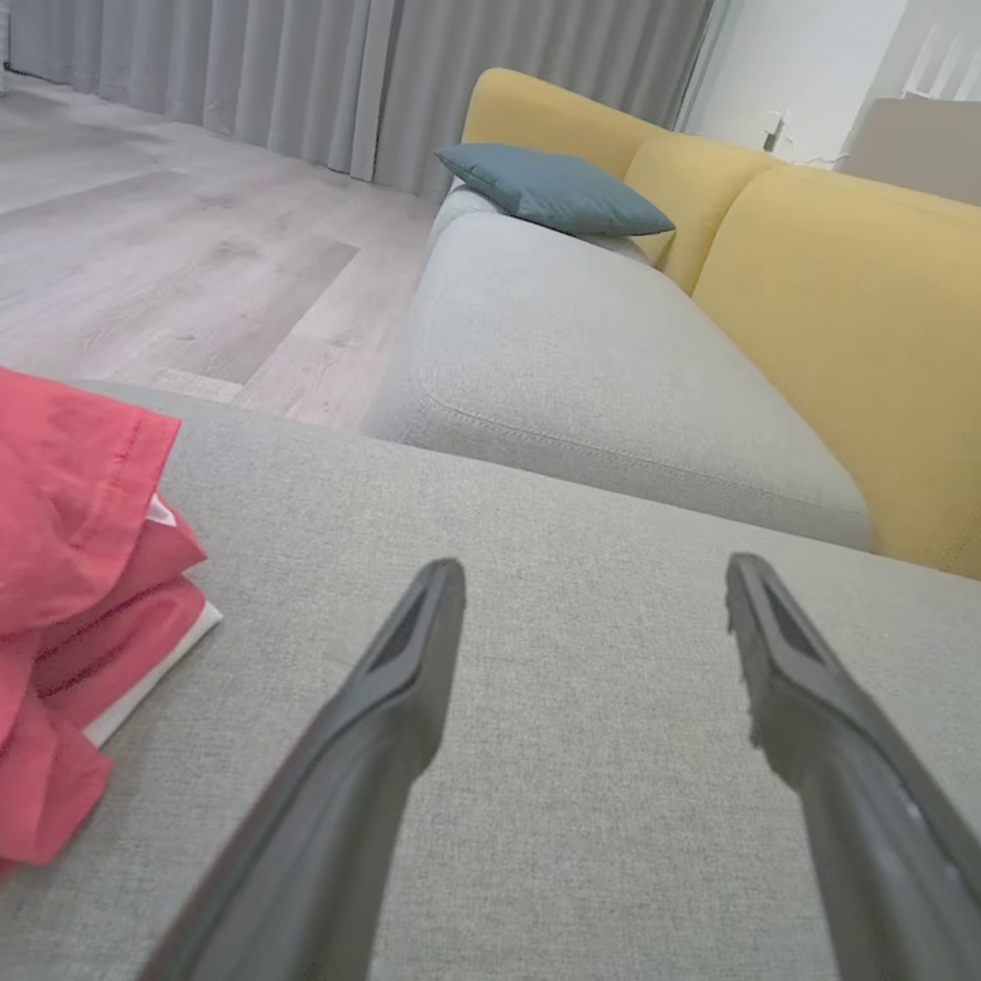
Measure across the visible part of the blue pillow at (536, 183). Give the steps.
Real span ≈ 65.2 cm
Edges: (436, 151), (672, 227)
Span in the image = √((672 − 436)² + (227 − 151)²) = 248 px
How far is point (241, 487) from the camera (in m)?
0.347
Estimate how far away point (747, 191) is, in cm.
150.6
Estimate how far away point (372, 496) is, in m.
0.379
